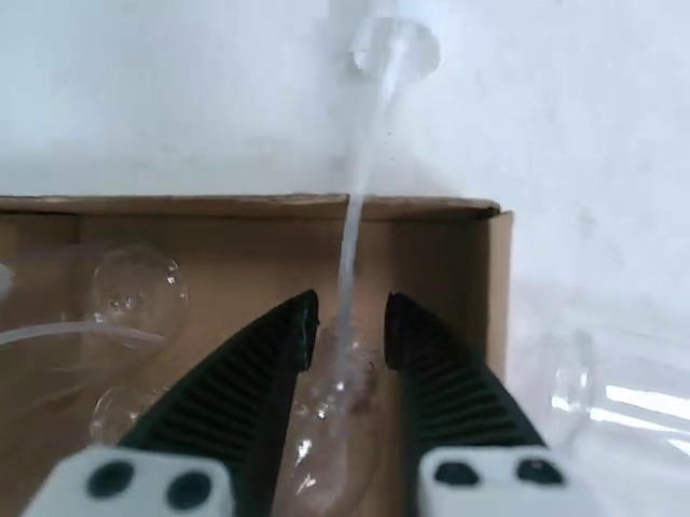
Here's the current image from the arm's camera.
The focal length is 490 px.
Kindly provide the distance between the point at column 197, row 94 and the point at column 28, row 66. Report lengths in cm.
approx. 8.1 centimetres
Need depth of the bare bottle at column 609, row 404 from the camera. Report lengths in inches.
approx. 6.0 inches
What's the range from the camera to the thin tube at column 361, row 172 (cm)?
approx. 16.8 centimetres
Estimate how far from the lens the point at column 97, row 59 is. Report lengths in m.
approx. 0.194 metres
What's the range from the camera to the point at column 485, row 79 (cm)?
approx. 15.8 centimetres
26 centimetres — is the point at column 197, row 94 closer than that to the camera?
yes
